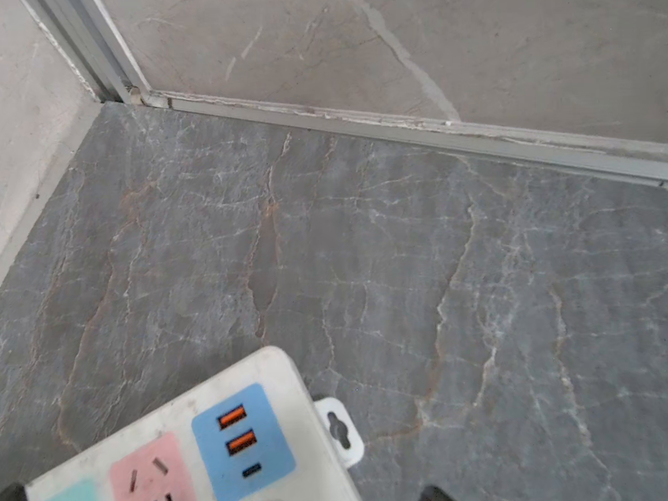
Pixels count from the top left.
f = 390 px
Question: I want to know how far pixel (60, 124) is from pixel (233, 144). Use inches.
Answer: 6.6

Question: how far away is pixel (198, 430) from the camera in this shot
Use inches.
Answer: 5.9

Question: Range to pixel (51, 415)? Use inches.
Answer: 7.1

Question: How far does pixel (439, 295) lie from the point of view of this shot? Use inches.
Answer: 7.8

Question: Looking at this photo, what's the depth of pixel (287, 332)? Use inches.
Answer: 7.6

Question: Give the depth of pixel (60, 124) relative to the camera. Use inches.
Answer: 11.2

